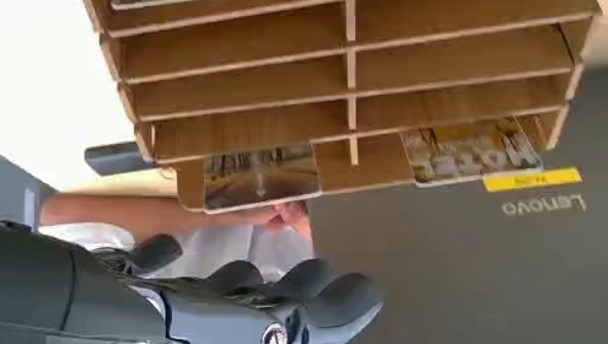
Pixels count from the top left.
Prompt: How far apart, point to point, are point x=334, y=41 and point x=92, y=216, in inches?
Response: Approximately 20.1 inches.

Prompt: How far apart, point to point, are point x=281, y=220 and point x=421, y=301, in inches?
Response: Approximately 14.2 inches.

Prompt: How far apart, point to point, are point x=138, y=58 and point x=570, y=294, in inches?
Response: Approximately 13.0 inches.

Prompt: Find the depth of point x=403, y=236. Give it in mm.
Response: Approximately 419 millimetres.

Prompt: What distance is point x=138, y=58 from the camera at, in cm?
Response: Approximately 22.3 centimetres.

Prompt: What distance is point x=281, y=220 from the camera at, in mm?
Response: Approximately 731 millimetres.

